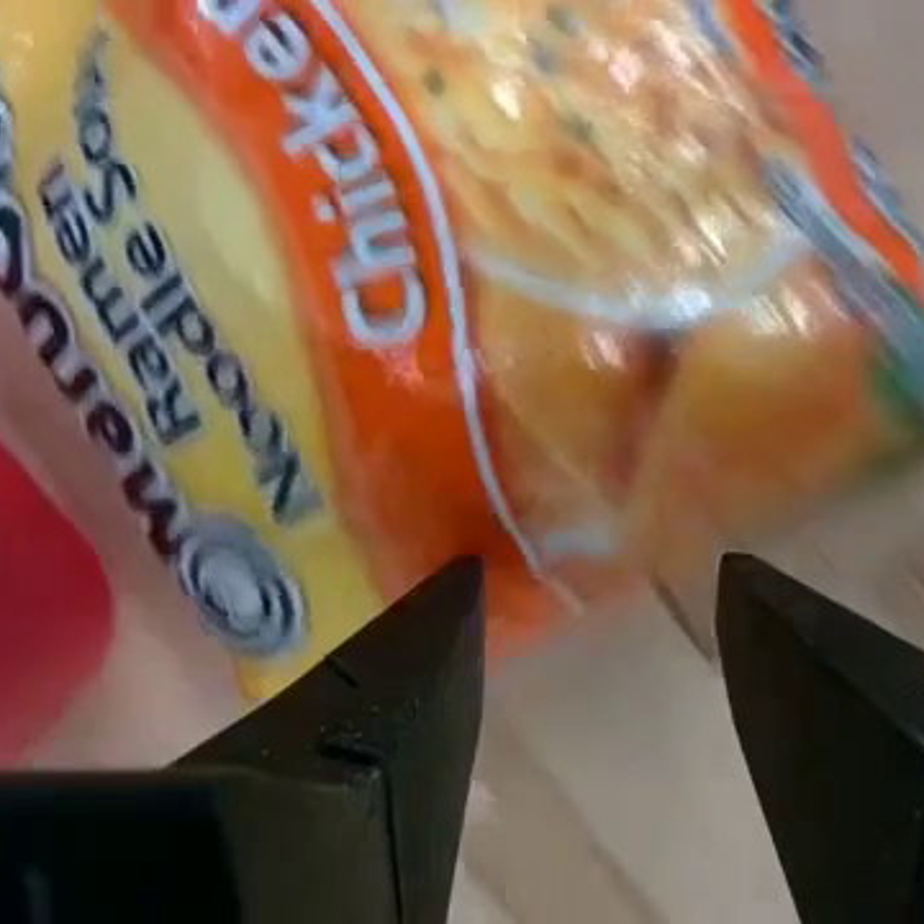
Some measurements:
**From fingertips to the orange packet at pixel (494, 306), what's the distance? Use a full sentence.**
Distance from the claw tips to the orange packet at pixel (494, 306) is estimated at 42 mm.

